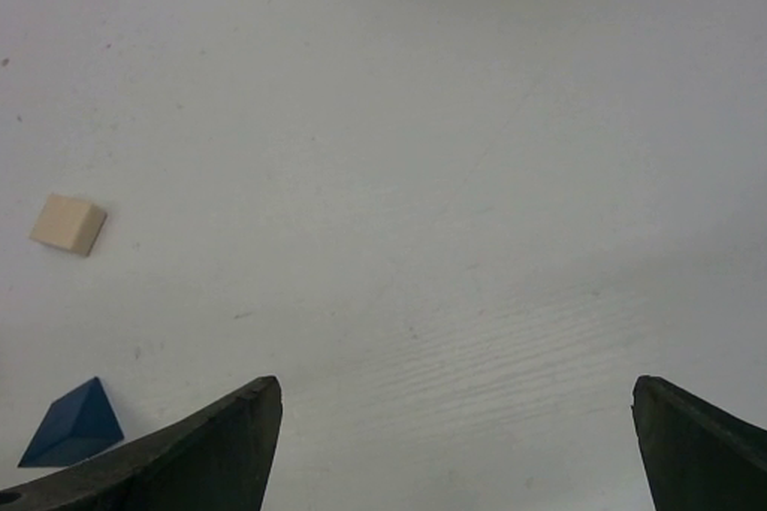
If I tell the robot to shift its gripper rightward in the camera frame, will that help it reach the dark blue block at (x=79, y=426)?
Options: yes | no
no
Suppose the gripper grabbed at its current spot and missed the dark blue block at (x=79, y=426); from the camera's view, was the miss to the left or right of the dark blue block at (x=79, y=426)?
Options: right | left
right
If the small pale tan block at (x=69, y=223) must end up exactly halfway across the photo, which way does it travel, right or left?
Options: right | left
right
